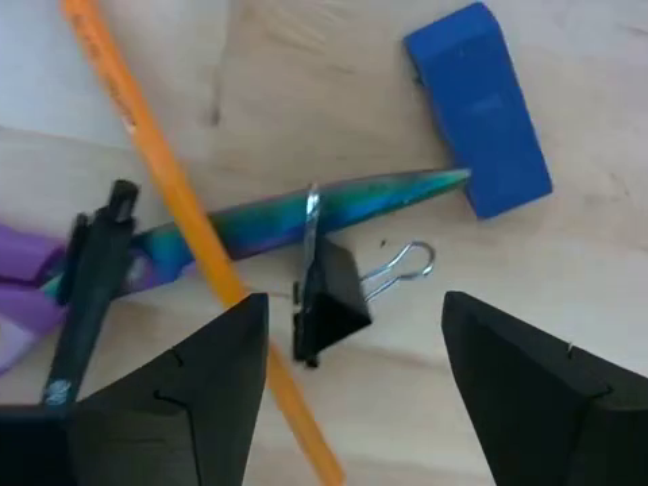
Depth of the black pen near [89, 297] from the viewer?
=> 0.115 m
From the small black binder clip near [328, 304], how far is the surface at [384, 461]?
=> 0.085 m
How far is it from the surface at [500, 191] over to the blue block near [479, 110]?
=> 0.021 m
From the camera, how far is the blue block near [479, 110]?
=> 0.105 m
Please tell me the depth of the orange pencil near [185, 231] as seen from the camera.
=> 0.110 m
